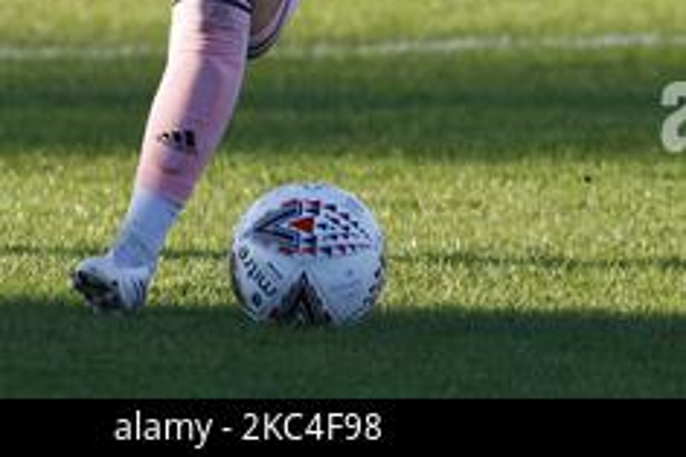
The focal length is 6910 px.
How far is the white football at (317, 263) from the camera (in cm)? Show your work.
Edges: (229, 254), (386, 254)
Physical size ≈ 29.6 cm
Size in pixels = 386 − 229 = 157 px
Distance = focal length × physical size / size in pixels = 6910 × 29.6 / 157 = 1302.8 cm
